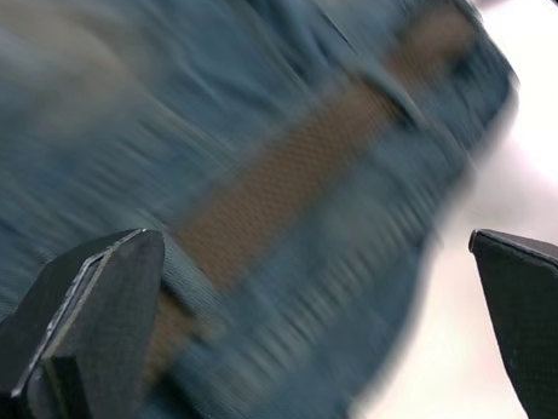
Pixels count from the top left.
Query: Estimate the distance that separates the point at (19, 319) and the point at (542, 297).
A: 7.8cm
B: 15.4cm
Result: A
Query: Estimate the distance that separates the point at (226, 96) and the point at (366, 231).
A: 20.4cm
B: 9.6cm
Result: B
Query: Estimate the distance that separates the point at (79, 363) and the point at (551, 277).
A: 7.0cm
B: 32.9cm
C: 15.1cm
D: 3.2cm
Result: A
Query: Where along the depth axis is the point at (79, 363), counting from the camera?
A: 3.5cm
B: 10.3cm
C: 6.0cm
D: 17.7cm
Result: C
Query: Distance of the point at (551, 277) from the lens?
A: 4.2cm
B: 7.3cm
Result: B
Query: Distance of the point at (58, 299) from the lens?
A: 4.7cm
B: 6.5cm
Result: B
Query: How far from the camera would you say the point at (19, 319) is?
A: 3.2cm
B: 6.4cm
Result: B
